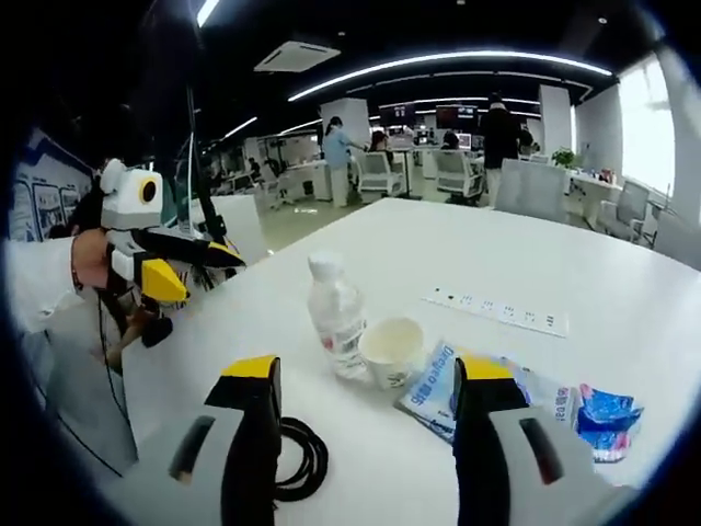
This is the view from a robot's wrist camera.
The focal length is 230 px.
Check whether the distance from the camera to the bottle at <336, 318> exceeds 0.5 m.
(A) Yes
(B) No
B
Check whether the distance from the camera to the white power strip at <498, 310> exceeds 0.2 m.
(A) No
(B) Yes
B
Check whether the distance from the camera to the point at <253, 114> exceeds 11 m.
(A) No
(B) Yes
A
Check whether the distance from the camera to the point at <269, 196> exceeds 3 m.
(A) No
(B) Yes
B
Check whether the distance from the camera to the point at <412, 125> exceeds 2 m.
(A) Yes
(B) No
A
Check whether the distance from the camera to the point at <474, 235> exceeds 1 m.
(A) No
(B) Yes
A
